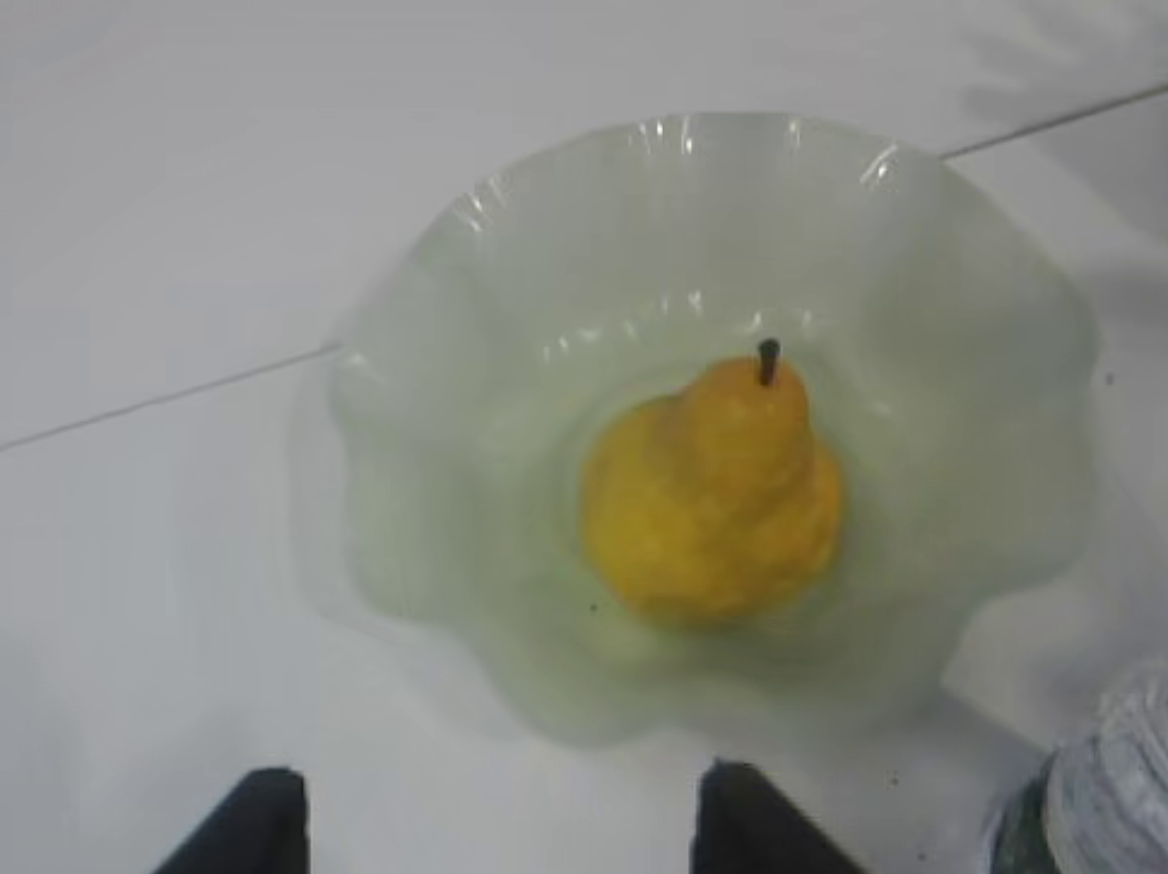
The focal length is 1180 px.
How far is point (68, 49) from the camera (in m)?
0.562
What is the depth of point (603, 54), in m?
0.497
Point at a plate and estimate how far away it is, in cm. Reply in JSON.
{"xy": [499, 266], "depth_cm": 40.1}
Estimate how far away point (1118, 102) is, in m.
0.440
